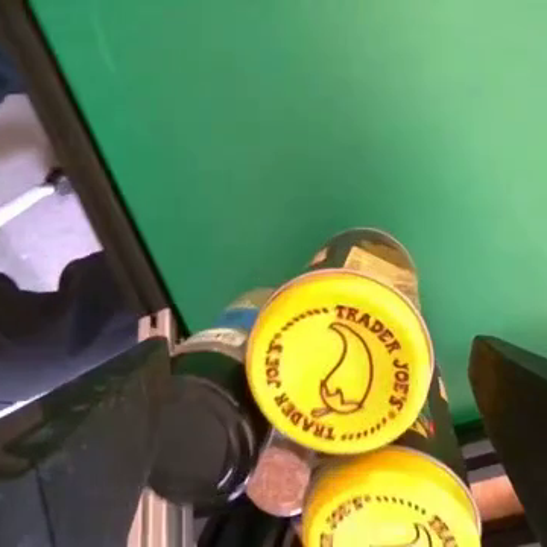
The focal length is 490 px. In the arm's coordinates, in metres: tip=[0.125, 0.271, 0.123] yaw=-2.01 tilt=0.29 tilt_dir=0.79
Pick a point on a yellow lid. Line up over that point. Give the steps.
Yellow lid: at (339, 347)
Spot straight below the gripper: (343, 324)
Gap right in the image: about -0.001 m
Gap up in the image: about -0.006 m
Image right, in the arm's axes = (cos(yaw), sin(yaw)) = (cos(-2.01), sin(-2.01)) = (-0.425, -0.905)
Image up, in the arm's axes = (-sin(yaw), cos(yaw)) = (0.905, -0.425)
Move = gap right * image right + gap up * image up = -0.001 * (-0.425, -0.905) + (-0.006) * (0.905, -0.425) = (-0.005, 0.003) m
Target = tip + move = (0.125, 0.271) + (-0.005, 0.003) = (0.120, 0.274) m
Length of the move = sqrt((-0.005)^2 + 0.003^2) = 0.006 m
Lined up already (within 0.02 m)? 0.006 < 0.02, so yes
